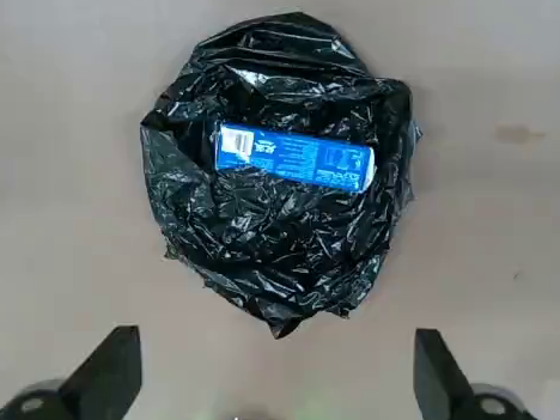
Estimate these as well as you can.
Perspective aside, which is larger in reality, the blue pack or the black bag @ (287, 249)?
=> The black bag.
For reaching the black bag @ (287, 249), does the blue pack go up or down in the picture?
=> Down.
